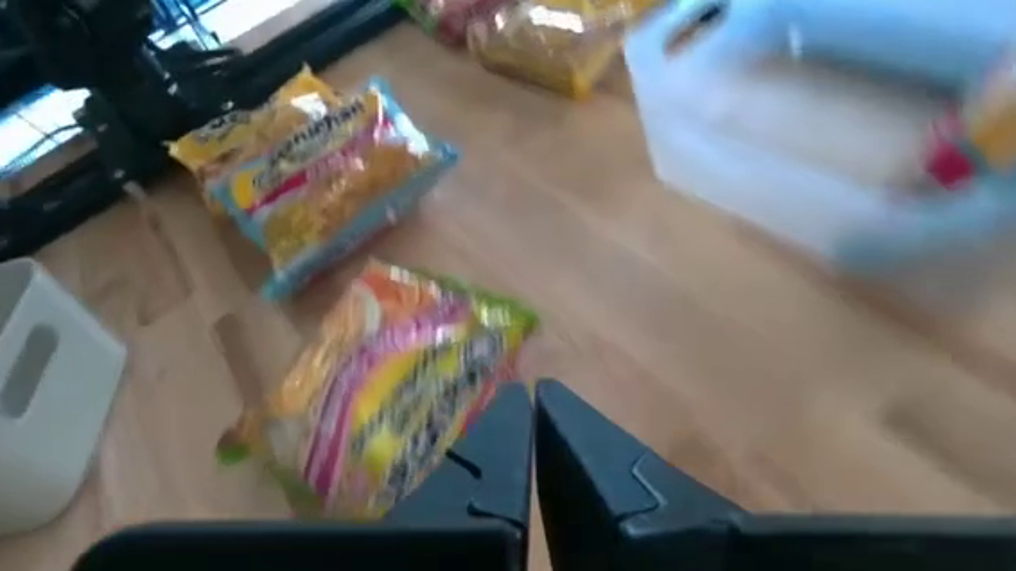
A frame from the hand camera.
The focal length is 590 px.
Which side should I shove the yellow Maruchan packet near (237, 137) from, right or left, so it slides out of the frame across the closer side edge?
right
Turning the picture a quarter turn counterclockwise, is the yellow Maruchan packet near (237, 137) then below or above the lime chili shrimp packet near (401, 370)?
below
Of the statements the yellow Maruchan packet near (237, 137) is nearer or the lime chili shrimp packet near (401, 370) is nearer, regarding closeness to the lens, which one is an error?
the yellow Maruchan packet is nearer
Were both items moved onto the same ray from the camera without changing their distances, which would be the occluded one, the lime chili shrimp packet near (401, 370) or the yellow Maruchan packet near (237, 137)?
the yellow Maruchan packet
